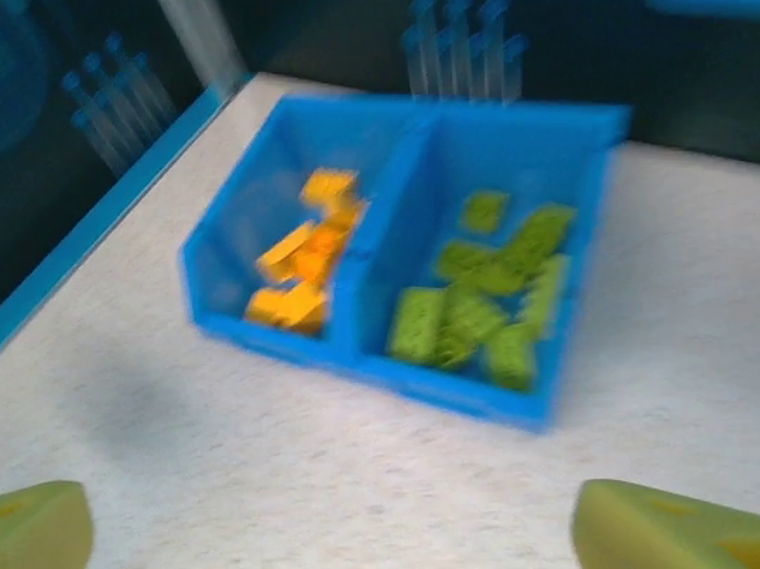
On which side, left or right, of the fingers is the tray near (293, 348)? Left
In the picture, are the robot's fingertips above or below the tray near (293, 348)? Below
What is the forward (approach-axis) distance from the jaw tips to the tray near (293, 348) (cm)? 31.9cm
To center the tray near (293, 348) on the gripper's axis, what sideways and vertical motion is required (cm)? 2.7cm left, then 15.9cm down
